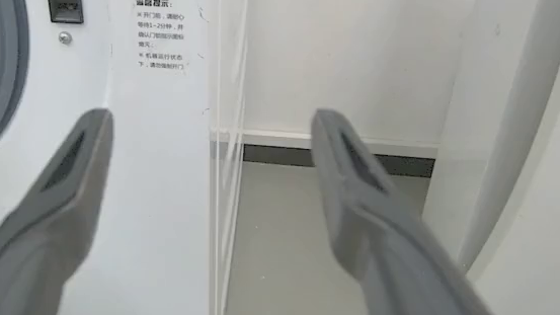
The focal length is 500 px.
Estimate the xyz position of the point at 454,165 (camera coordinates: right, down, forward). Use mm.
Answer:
(230, 8, 713)

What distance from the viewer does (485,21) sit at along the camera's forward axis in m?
0.61

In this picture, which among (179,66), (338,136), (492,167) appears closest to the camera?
(338,136)

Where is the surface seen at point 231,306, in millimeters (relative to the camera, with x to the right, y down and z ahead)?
(-70, 207, 727)

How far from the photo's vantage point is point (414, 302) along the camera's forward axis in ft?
0.25

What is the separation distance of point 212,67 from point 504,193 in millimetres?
436

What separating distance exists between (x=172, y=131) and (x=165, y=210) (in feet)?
0.24

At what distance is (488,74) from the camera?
605 millimetres

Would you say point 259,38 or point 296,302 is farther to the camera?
point 259,38

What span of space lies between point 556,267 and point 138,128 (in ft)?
1.73

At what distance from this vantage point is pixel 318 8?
0.82 m

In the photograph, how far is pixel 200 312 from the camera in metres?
0.45

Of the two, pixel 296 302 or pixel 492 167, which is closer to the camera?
pixel 492 167

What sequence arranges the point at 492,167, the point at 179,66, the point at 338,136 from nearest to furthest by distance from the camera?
the point at 338,136 < the point at 179,66 < the point at 492,167

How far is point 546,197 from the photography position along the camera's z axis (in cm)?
56.8

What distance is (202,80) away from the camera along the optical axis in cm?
31.4

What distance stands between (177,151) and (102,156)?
253 millimetres

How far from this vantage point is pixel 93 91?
341mm

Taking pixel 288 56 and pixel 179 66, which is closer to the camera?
pixel 179 66

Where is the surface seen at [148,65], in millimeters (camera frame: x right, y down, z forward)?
(-84, -59, 308)

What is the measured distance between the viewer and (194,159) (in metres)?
0.35

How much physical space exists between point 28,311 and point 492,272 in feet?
2.15

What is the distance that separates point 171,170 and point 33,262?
0.948ft
